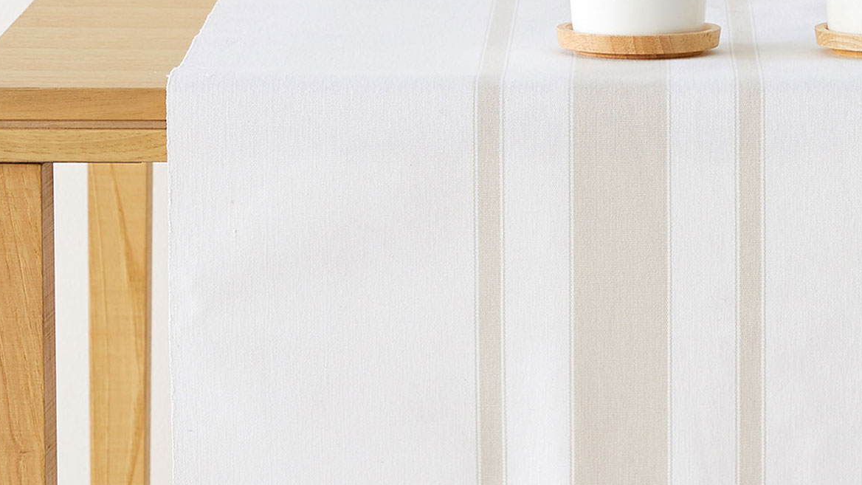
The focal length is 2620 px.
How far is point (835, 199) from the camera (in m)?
1.25
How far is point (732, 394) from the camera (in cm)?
127.0
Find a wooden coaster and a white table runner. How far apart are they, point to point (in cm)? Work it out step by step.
Wooden coaster: pixel (640, 43), depth ≈ 130.5 cm
White table runner: pixel (615, 337), depth ≈ 126.5 cm
Offset in the image plane ≈ 14.4 cm
Depth offset = 130.5 - 126.5 = 4.0 cm
Total distance = √(offset in the image plane² + depth offset²) = √(14.4² + 4.0²) = 14.9 cm
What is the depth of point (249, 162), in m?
1.26
